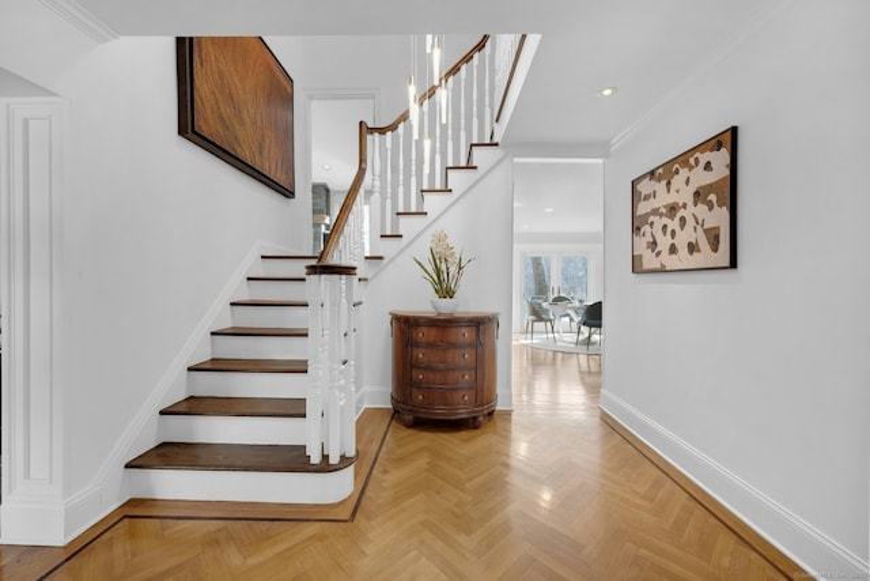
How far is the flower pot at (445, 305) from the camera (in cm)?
308.0
